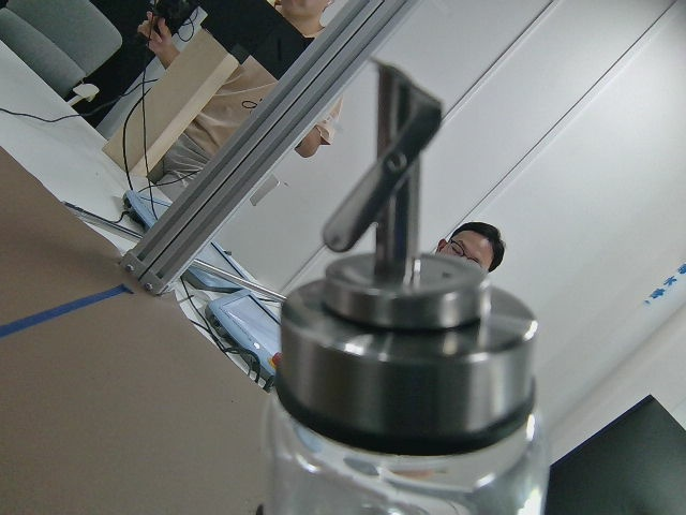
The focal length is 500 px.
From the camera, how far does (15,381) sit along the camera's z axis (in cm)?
37.4

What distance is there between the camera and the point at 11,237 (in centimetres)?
50.6

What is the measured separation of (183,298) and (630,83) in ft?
7.878

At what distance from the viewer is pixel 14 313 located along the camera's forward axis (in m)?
0.427

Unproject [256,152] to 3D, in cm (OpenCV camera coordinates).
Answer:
(-10.4, -12.2, 58.9)

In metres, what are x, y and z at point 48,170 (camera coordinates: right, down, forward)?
(-0.556, -0.161, 0.930)

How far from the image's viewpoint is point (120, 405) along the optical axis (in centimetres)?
43.7

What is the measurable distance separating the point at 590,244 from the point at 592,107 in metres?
0.664

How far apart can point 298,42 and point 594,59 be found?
1.826 meters

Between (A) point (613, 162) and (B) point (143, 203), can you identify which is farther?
(A) point (613, 162)

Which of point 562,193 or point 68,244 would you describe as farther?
point 562,193

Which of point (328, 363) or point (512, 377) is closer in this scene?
point (328, 363)

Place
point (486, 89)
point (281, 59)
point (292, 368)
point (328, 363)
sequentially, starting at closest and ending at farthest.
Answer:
point (328, 363)
point (292, 368)
point (281, 59)
point (486, 89)

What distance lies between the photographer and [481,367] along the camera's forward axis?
231 millimetres

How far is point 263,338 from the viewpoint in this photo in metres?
0.990

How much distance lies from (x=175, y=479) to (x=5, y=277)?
0.794 ft

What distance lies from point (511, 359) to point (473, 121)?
234.8 cm

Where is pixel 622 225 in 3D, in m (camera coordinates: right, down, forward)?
(1.379, -0.149, 2.459)

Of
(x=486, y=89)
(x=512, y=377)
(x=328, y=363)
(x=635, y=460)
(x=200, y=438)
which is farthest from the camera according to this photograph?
(x=486, y=89)

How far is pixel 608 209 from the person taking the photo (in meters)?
2.455

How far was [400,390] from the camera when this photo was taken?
212 millimetres

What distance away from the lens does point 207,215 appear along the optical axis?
0.601 m

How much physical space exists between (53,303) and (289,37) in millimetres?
921
